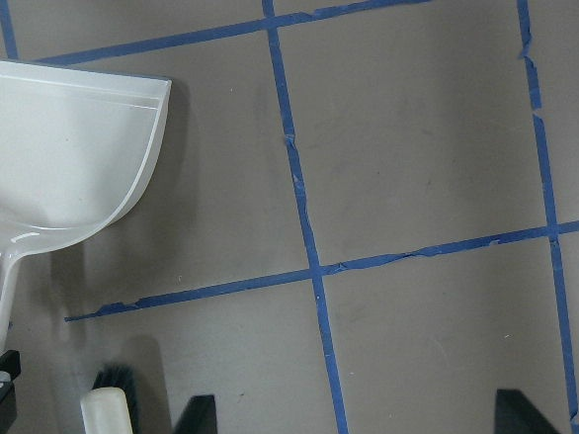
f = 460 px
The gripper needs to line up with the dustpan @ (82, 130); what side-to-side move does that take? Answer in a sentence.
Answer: Lining my fingers up with the dustpan @ (82, 130) takes a sideways move of 9.2 inches to the left.
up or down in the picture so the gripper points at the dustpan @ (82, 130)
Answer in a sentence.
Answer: For the jaws to point directly at the dustpan @ (82, 130), the camera frame direction is up.
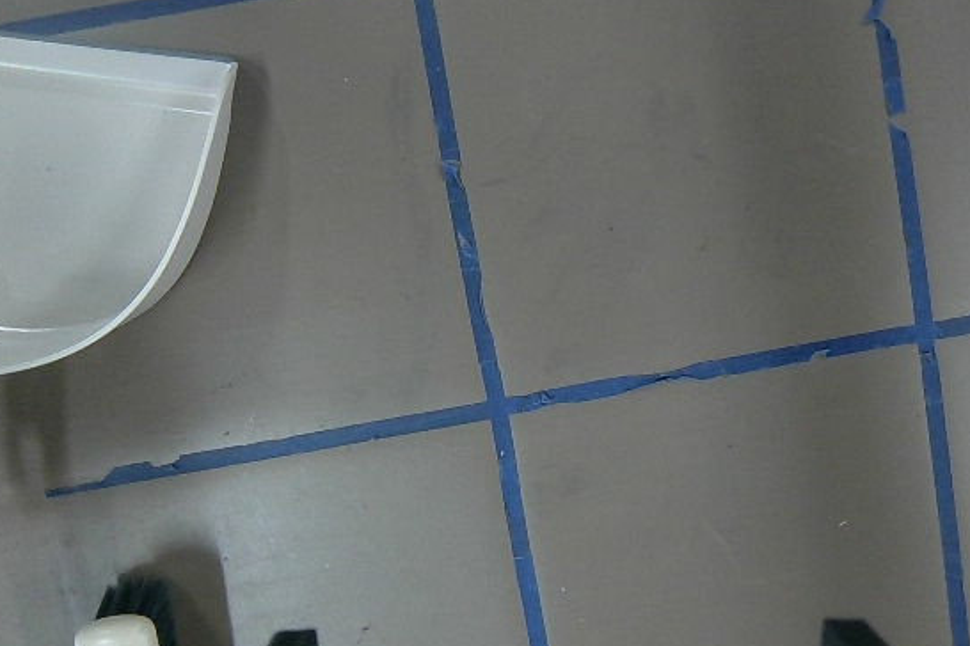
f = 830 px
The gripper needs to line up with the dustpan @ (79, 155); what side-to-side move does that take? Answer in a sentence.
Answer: Lining my fingers up with the dustpan @ (79, 155) takes a sideways move of 9.2 inches to the left.
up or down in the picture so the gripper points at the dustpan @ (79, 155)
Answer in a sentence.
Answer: For the jaws to point directly at the dustpan @ (79, 155), the camera frame direction is up.
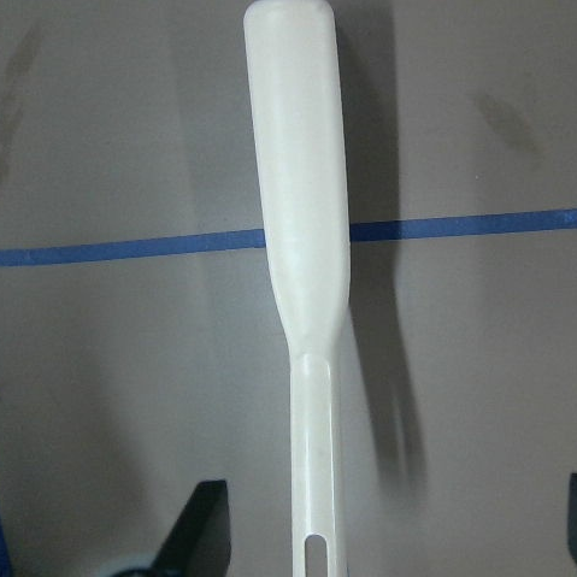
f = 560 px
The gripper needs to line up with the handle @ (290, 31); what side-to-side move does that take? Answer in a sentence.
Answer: Lining my fingers up with the handle @ (290, 31) takes a sideways move of 1.5 inches to the left.
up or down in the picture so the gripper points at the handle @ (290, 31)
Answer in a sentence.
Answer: For the jaws to point directly at the handle @ (290, 31), the camera frame direction is up.
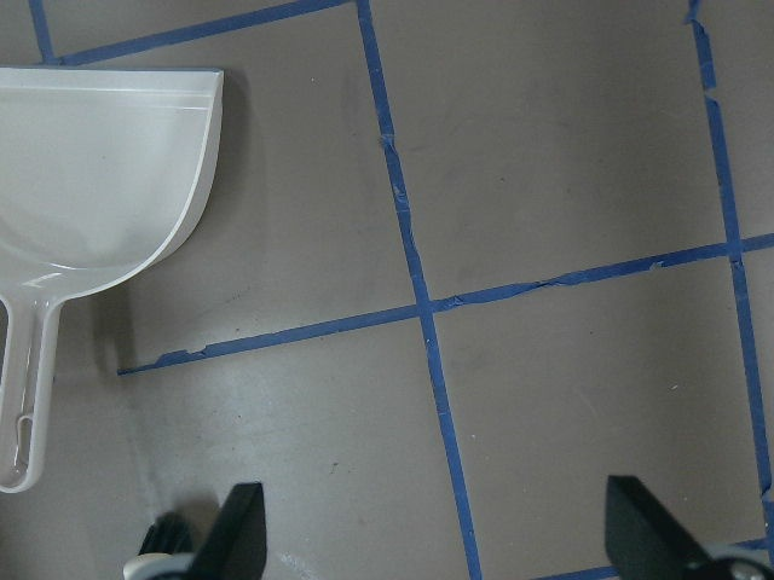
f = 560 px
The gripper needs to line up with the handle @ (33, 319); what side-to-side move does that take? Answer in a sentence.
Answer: Lining my fingers up with the handle @ (33, 319) takes a sideways move of 10.2 inches to the left.
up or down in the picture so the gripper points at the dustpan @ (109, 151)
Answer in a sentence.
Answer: For the jaws to point directly at the dustpan @ (109, 151), the camera frame direction is up.
